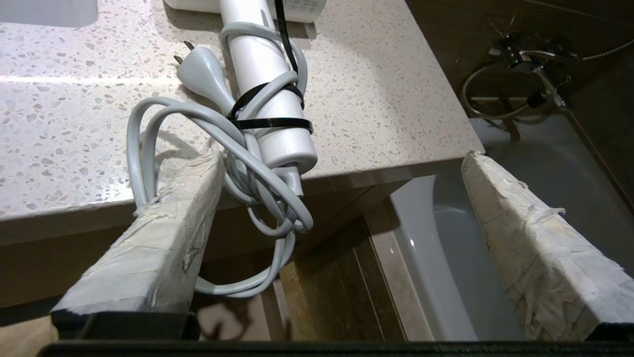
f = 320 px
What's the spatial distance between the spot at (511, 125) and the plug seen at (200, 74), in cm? I get 89.2 cm.
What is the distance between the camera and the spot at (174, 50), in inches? That's 9.6 in.
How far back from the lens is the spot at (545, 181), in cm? It's 82.4 cm away.
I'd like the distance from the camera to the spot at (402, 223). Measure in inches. Approximately 21.6 in.
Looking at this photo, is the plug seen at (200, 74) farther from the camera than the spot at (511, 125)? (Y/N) N
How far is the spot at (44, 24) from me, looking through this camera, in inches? About 8.4 in.
